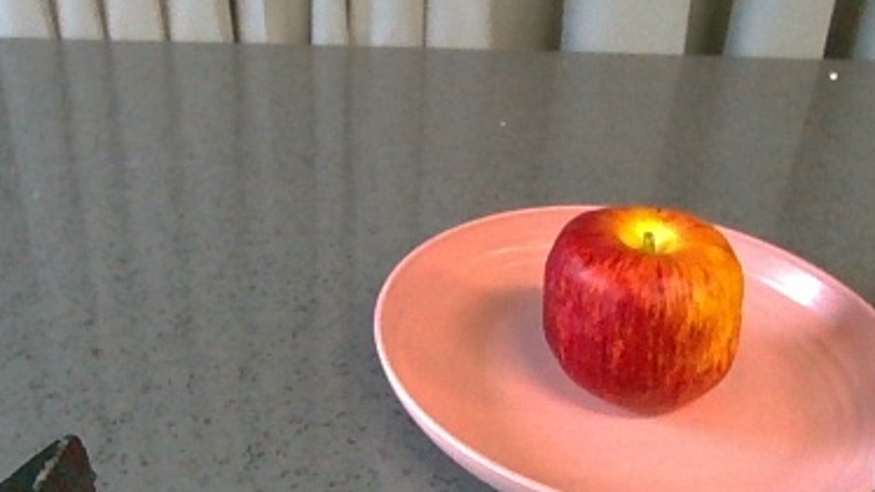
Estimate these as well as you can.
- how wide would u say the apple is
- Around 67 mm, I'd say.
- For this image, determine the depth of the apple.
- 305 mm.
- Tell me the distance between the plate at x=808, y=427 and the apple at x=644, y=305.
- Best guess: 81 mm.
